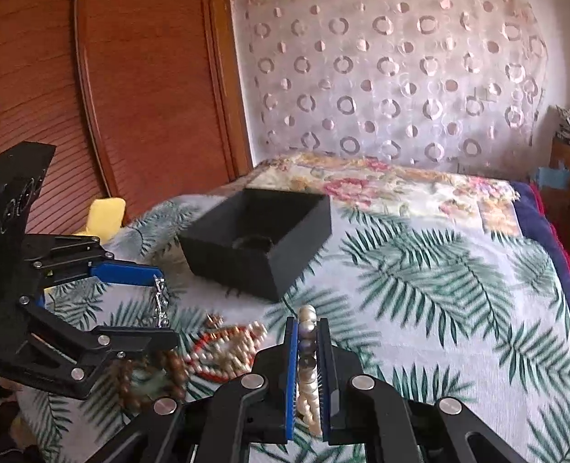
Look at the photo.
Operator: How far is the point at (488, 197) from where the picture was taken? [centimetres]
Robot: 97.6 cm
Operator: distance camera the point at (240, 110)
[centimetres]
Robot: 226.3 cm
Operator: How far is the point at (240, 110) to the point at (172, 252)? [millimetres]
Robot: 2187 mm
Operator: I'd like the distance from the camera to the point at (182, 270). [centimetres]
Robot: 33.3 cm
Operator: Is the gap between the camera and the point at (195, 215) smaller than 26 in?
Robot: yes
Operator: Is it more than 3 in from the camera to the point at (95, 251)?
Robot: yes
